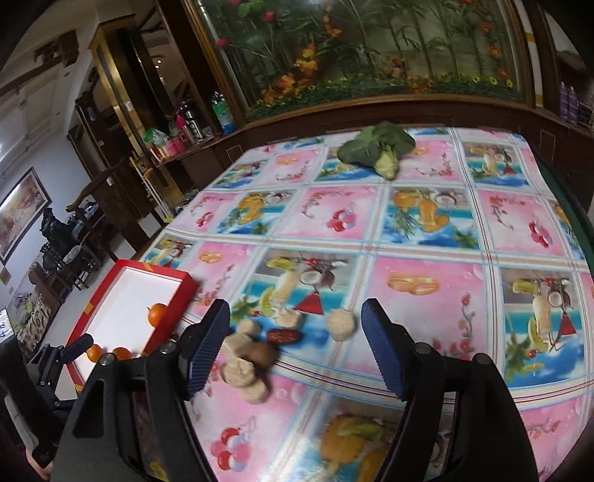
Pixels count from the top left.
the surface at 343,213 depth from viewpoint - 31.5 cm
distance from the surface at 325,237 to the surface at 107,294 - 45.2 cm
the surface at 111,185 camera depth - 94.9 cm
